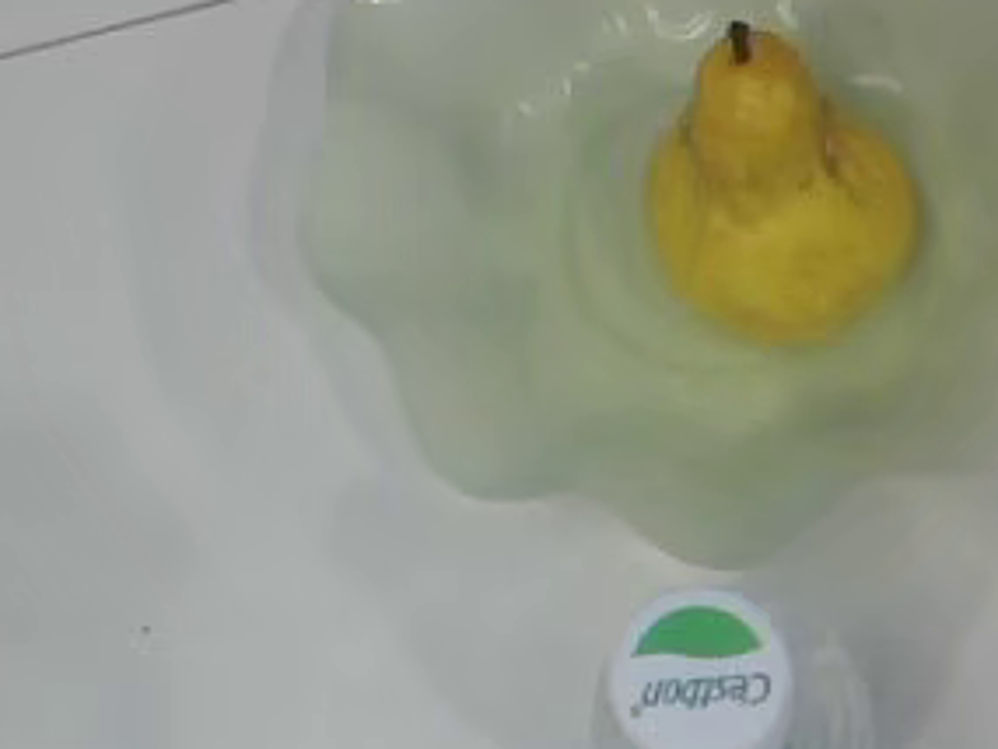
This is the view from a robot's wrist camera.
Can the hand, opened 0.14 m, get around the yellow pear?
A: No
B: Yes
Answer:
B
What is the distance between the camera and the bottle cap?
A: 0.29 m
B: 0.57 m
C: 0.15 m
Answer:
A
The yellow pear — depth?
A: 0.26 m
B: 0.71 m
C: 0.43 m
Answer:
C
